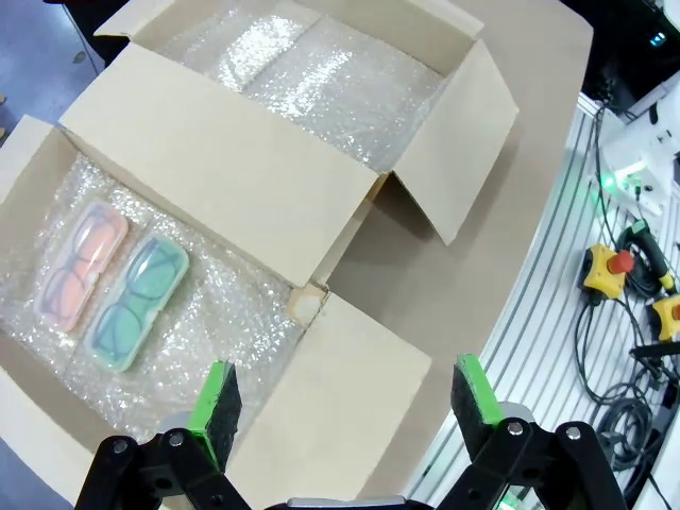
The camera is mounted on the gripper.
How far does point [641, 265] lie from the point of view of this shot? Round it.
approx. 25 inches
How far does point [196, 330] lie from the point of view of this shot? Round it.
approx. 15 inches
How far does point [126, 241] lie from the point of view of this shot? Round it.
approx. 16 inches
How far does point [562, 129] lie from the point of view of this shot? Round it.
approx. 20 inches
